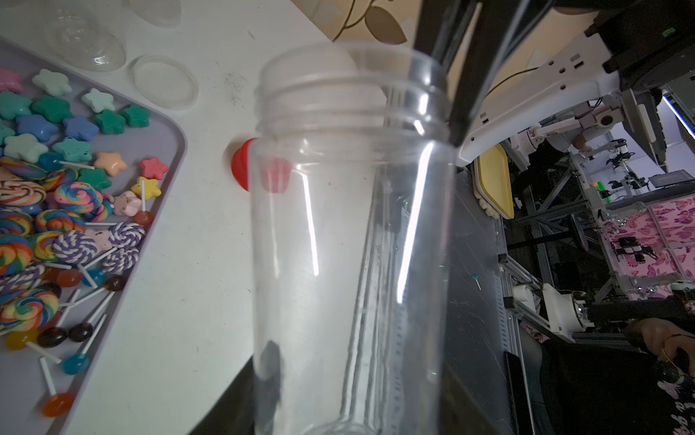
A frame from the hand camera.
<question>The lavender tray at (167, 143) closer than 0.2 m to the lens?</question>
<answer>nope</answer>
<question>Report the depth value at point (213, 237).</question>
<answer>0.286 m</answer>
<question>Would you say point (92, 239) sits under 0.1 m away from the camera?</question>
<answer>nope</answer>
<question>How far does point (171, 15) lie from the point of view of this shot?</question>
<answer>0.336 m</answer>
